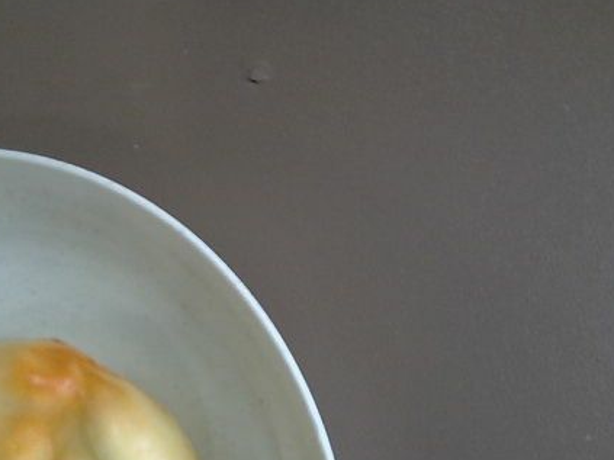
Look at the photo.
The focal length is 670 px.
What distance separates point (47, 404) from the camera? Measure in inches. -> 6.1 inches
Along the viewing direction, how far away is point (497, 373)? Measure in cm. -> 17.6 centimeters
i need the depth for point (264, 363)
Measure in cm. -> 16.2 centimeters
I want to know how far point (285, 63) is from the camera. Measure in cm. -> 18.4 centimeters
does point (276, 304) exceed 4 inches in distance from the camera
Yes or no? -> yes
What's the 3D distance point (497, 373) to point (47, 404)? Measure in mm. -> 112 millimeters
